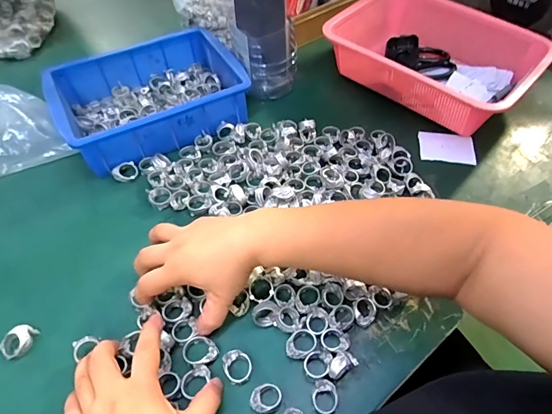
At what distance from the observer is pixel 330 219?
33.6 centimetres

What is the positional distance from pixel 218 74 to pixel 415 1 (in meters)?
0.347

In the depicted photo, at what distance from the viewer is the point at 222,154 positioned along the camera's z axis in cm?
53.0

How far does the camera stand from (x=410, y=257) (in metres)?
0.310

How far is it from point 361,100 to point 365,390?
1.429 ft

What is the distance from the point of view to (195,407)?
32.2 cm

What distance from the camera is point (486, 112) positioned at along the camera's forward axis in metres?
0.486

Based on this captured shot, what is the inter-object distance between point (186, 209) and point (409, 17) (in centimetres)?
49.6

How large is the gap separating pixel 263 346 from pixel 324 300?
0.250 feet

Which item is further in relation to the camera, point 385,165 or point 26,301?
point 385,165

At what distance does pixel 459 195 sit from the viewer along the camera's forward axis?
497 millimetres

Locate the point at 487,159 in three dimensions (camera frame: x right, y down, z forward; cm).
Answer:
(29.5, -6.7, 52.5)

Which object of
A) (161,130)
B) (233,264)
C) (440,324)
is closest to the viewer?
(233,264)

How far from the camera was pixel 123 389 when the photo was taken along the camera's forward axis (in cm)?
32.2

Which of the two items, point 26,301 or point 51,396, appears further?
point 26,301

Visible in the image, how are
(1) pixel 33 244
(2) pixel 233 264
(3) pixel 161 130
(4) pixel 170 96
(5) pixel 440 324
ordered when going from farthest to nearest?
(4) pixel 170 96
(3) pixel 161 130
(1) pixel 33 244
(5) pixel 440 324
(2) pixel 233 264

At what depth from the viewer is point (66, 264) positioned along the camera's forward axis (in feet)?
1.455

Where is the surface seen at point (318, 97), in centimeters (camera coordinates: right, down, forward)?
(7.3, -18.5, 65.4)

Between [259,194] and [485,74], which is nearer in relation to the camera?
[259,194]

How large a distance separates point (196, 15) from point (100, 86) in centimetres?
18.2

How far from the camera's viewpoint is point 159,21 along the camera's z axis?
903 mm

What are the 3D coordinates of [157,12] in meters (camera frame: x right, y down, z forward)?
(-0.267, -0.438, 0.895)

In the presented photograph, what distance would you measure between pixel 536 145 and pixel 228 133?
0.435 meters
